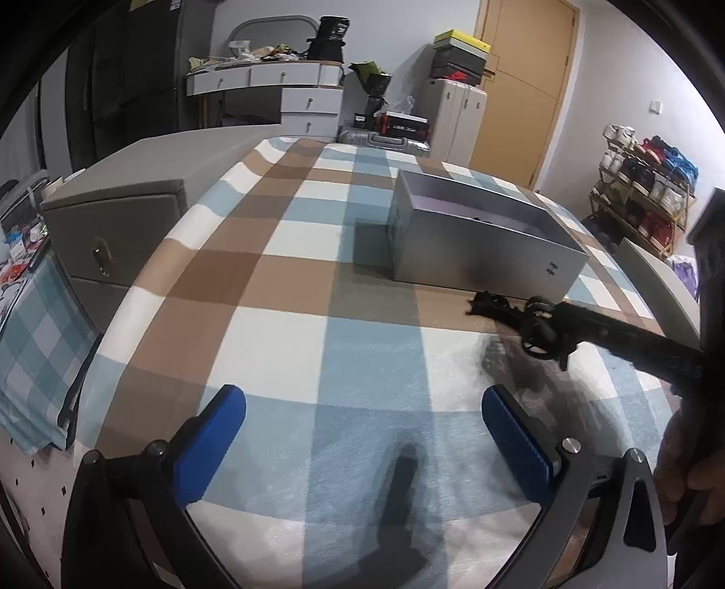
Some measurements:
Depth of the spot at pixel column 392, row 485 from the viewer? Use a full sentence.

Measured from the camera, the spot at pixel column 392, row 485 is 11.4 centimetres away.

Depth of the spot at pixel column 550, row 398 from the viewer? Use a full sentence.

Measured from the camera, the spot at pixel column 550, row 398 is 15.8 centimetres away.

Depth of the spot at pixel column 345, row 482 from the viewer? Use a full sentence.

Measured from the camera, the spot at pixel column 345, row 482 is 11.3 centimetres away.

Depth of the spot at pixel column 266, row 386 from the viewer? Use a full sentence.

Measured from the camera, the spot at pixel column 266, row 386 is 14.2 centimetres away.

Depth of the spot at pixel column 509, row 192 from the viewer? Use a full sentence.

Measured from the camera, the spot at pixel column 509, row 192 is 50.5 centimetres away.

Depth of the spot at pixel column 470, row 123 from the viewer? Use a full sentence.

Measured from the camera, the spot at pixel column 470, row 123 is 129.0 centimetres away.

